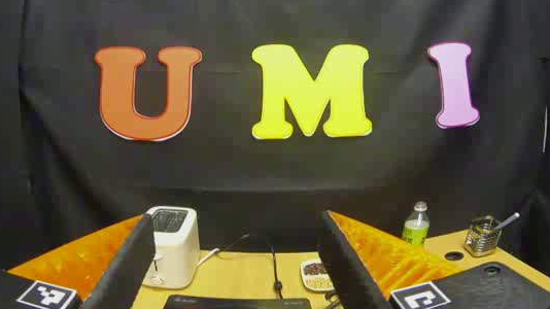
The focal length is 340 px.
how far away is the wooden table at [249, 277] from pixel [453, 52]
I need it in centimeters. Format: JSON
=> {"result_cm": 96.4}
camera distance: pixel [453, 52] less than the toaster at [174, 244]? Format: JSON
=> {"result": false}
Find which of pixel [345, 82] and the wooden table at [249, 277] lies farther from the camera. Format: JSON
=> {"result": "pixel [345, 82]"}
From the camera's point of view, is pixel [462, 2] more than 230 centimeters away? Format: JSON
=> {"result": false}
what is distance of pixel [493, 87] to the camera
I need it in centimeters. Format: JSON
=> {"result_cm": 93.7}
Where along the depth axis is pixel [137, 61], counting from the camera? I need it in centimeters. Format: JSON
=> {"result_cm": 85.6}
